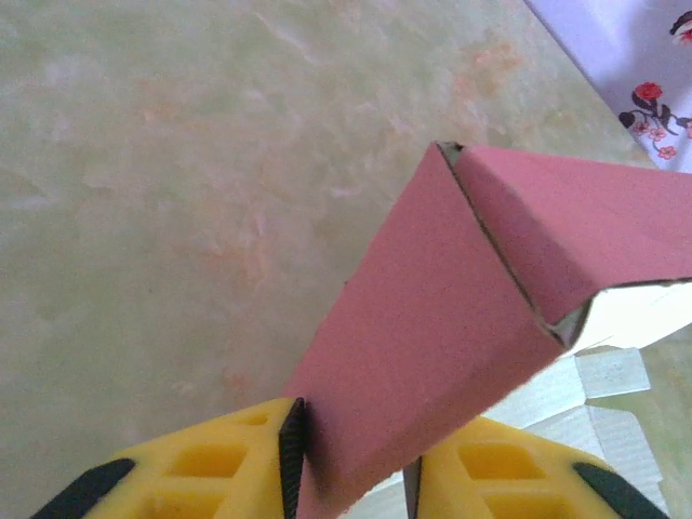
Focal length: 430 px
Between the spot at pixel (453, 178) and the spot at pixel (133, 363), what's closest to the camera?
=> The spot at pixel (453, 178)
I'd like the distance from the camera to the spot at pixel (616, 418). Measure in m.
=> Approximately 0.271m
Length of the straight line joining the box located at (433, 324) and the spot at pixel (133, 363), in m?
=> Approximately 0.113m
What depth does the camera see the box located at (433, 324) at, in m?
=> Approximately 0.062m
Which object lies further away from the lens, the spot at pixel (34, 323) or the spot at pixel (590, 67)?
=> The spot at pixel (590, 67)
